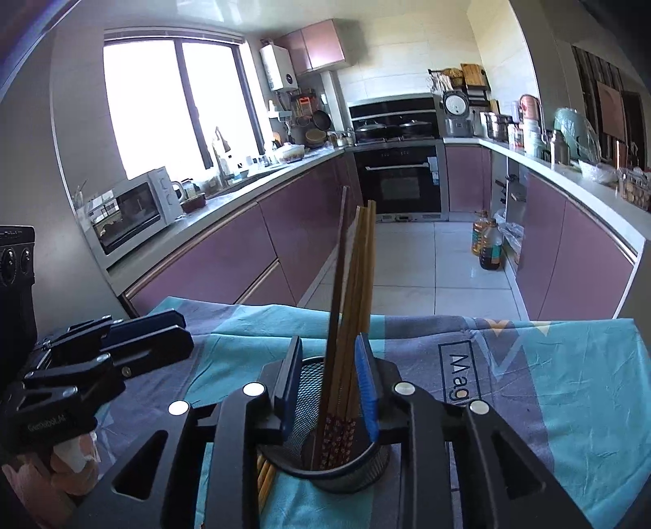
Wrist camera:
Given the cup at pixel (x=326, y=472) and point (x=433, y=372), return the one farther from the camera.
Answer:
point (x=433, y=372)
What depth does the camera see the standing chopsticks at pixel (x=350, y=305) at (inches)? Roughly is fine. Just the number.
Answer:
6
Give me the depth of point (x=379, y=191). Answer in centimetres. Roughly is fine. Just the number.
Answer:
232
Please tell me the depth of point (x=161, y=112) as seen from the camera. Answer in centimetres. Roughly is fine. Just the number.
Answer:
112
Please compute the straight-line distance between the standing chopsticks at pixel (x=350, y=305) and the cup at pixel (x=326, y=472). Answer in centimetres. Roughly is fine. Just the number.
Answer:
10
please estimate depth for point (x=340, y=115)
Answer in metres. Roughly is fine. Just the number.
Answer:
2.39
